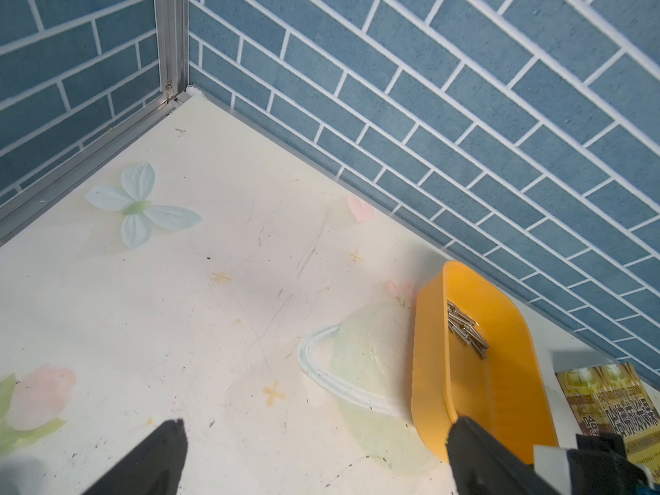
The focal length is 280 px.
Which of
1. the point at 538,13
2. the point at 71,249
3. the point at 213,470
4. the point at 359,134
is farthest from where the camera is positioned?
the point at 359,134

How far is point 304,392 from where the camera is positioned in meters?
0.29

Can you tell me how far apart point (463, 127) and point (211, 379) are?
435mm

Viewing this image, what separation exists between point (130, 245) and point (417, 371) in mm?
355

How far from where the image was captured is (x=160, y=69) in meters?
0.45

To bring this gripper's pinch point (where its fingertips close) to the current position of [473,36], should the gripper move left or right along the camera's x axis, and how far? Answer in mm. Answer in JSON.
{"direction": "right", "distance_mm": 168}

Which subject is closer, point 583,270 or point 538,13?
point 538,13

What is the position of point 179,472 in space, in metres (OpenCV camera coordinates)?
(-0.047, 0.066, 0.081)

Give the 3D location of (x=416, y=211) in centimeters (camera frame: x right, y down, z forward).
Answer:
(15.4, -5.8, 51.7)

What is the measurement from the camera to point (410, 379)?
0.36 metres

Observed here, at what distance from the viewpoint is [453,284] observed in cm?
44.2

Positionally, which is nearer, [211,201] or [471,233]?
[211,201]

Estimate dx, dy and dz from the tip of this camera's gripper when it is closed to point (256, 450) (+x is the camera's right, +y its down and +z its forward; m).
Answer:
(-0.065, 0.125, 0.159)

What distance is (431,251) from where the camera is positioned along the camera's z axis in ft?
1.65

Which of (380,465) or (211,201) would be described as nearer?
(380,465)

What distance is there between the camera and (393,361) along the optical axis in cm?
36.3

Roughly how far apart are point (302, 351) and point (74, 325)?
22.1 cm

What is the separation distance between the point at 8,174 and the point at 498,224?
2.217ft

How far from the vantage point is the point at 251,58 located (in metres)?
0.43

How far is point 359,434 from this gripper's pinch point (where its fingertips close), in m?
0.25

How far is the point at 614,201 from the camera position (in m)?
0.41

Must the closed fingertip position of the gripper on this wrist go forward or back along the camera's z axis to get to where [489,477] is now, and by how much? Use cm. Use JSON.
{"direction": "back", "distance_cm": 2.3}

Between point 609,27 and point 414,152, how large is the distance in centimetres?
21.5

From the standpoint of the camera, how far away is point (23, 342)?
217 millimetres

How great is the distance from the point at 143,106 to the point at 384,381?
1.769 feet

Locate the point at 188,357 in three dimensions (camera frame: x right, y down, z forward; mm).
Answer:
(-142, 103, 264)

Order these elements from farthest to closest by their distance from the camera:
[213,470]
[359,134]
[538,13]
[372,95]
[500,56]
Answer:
[359,134], [372,95], [500,56], [538,13], [213,470]
